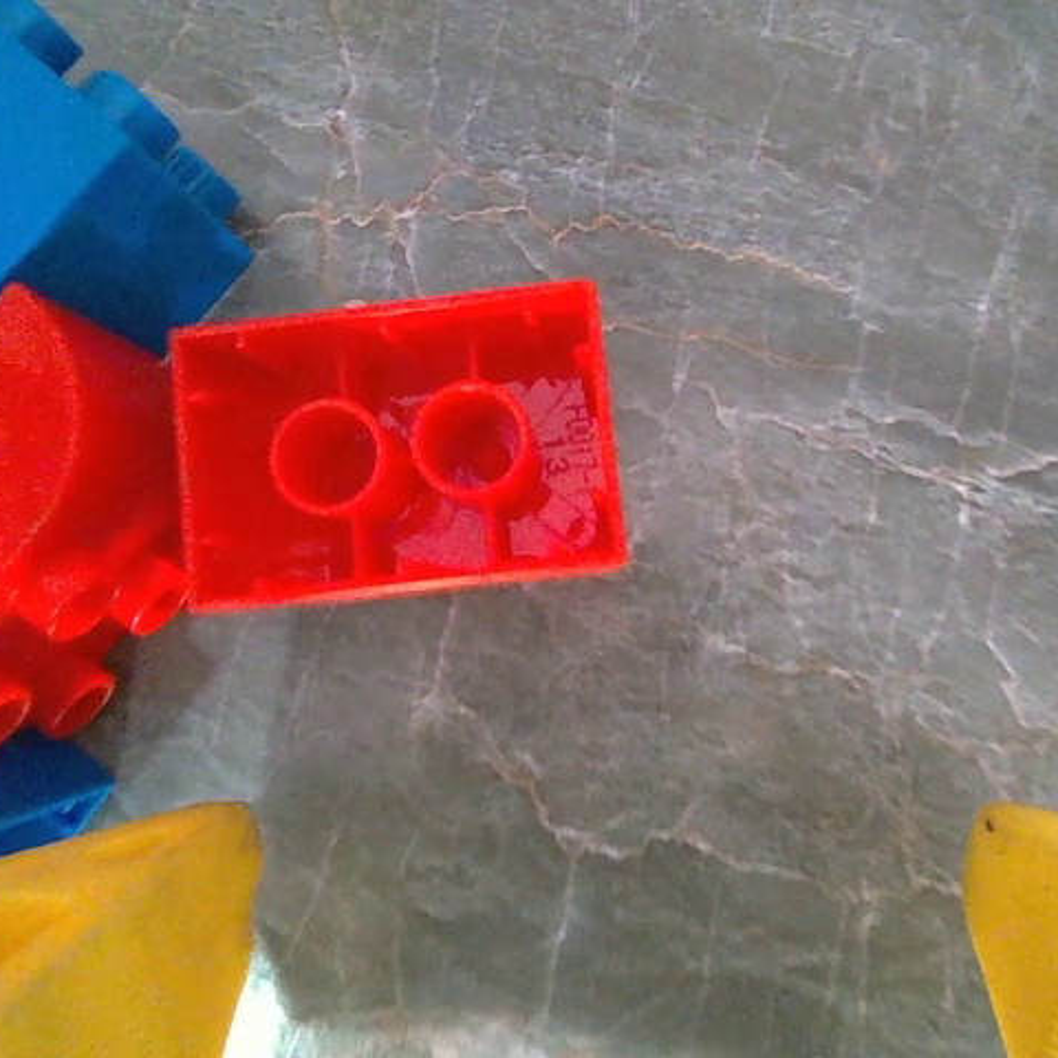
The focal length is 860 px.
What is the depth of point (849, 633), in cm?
11.4
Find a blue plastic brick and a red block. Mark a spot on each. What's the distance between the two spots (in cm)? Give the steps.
Blue plastic brick: at (36, 792), depth ≈ 9.9 cm
Red block: at (408, 446), depth ≈ 10.3 cm
Difference in the image plane ≈ 5.9 cm
Depth difference = 10.3 − 9.9 = 0.4 cm
Distance = √(difference in the image plane² + depth difference²) = √(5.9² + 0.4²) = 5.9 cm
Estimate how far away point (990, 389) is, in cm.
11.7
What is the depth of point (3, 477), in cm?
8.6
